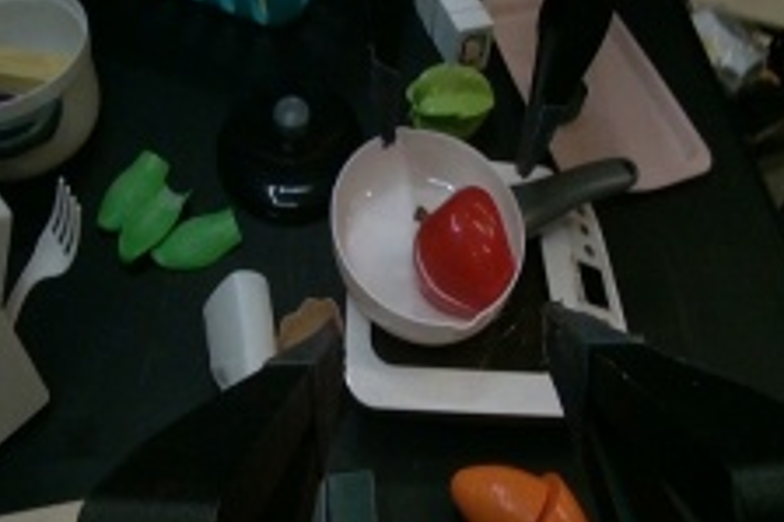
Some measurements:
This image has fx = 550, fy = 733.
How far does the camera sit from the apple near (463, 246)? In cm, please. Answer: 29.2
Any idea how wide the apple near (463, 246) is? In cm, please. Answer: 5.3
